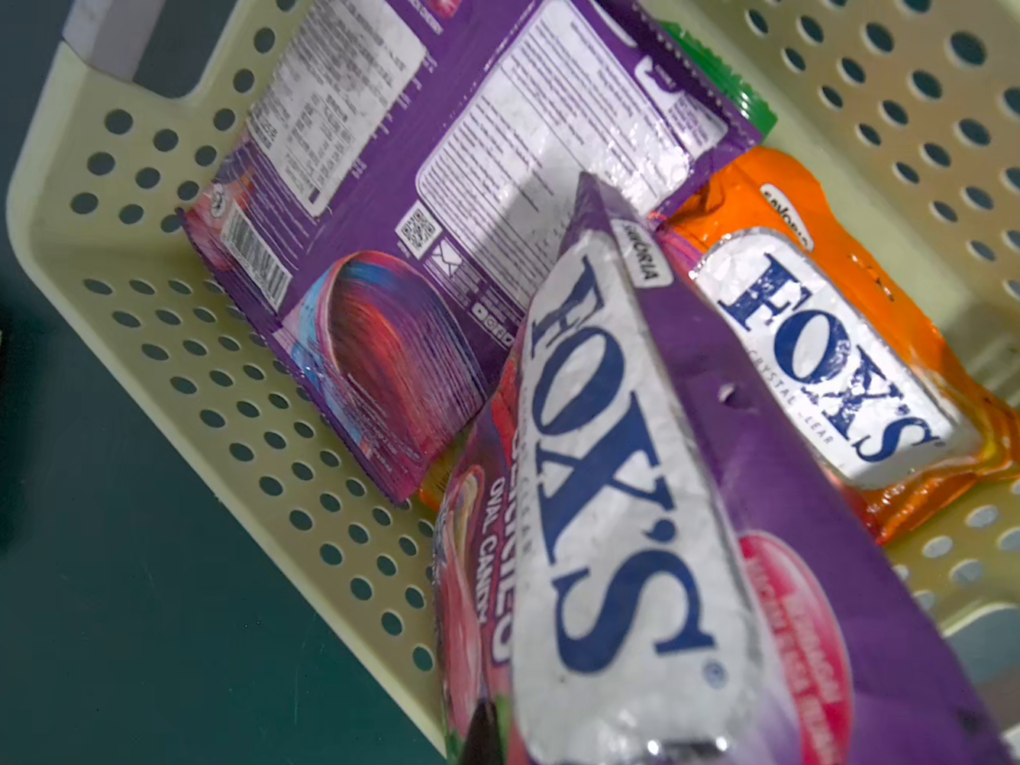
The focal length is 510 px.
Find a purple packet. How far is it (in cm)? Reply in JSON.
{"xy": [624, 627], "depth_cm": 6.3}
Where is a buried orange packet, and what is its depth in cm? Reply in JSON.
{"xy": [910, 434], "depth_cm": 15.4}
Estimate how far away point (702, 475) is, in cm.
6.7
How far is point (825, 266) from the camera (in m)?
0.151
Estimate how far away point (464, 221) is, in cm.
15.5
